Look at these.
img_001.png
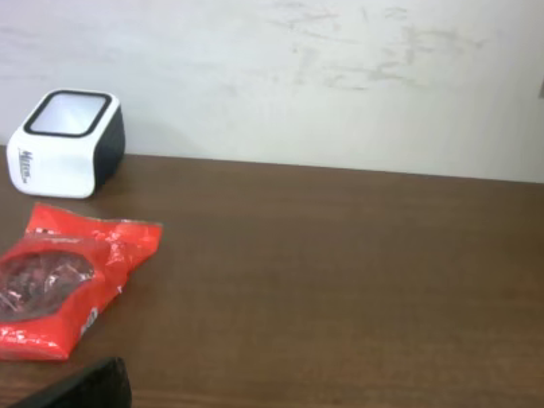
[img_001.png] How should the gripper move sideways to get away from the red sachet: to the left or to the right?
Right.
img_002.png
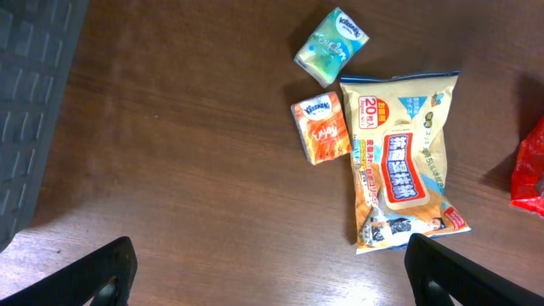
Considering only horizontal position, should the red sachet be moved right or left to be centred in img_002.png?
Left.
